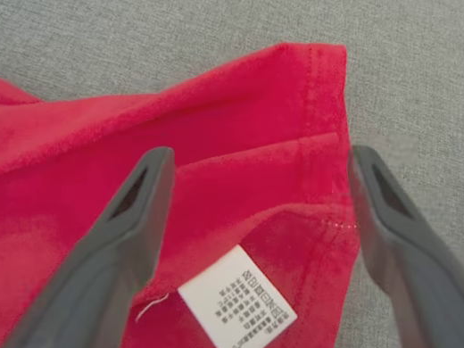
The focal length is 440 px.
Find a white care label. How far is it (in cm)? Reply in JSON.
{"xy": [236, 308], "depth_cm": 13.5}
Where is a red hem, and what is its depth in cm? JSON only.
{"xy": [319, 133], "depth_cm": 18.7}
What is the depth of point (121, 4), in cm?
21.2
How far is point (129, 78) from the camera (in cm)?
19.5
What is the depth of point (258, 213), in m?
0.15
